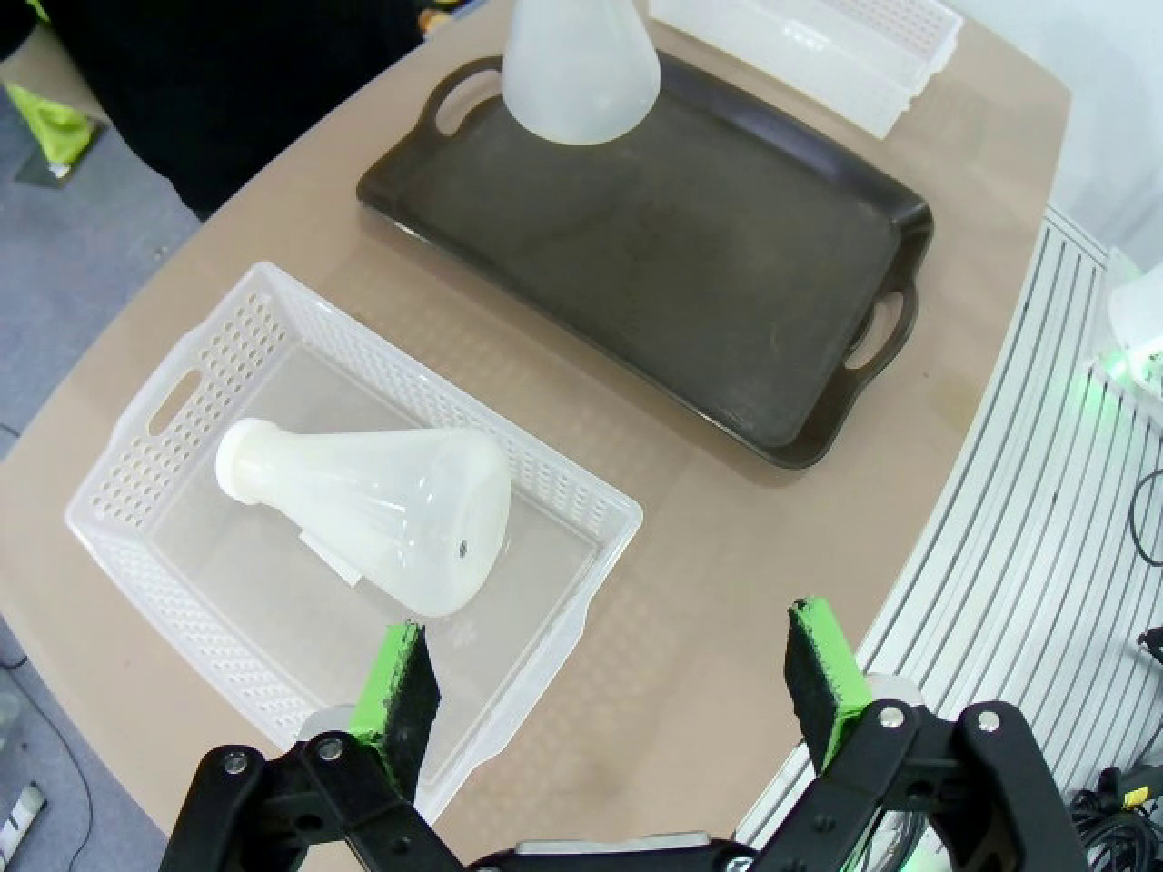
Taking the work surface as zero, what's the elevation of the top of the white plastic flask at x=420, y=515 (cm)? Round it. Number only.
9
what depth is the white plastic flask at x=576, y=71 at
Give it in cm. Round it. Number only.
35
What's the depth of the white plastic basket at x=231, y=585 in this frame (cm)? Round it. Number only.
38
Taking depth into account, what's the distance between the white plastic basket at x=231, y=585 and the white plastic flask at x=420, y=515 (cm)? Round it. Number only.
17
